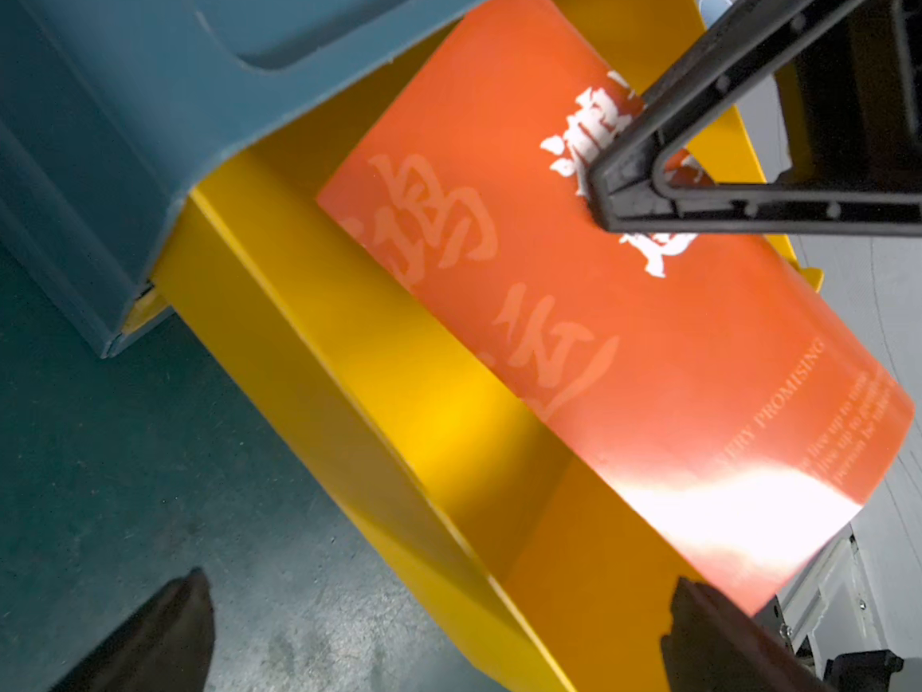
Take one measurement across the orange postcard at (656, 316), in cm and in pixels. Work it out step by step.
Actual size ≈ 12.8 cm
Edge pixels: (413, 80), (856, 510)
Size in pixels = √((856 − 413)² + (510 − 80)²) = 617 px
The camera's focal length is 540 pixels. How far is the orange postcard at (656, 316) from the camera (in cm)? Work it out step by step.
Distance from the camera = focal length × actual size / size in pixels = 540 × 12.8 / 617 = 11.2 cm
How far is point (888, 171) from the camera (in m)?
0.108
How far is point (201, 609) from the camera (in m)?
0.095
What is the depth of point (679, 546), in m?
0.116
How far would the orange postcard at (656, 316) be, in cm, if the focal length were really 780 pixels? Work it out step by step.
Distance from the camera = focal length × actual size / size in pixels = 780 × 12.8 / 617 = 16.2 cm
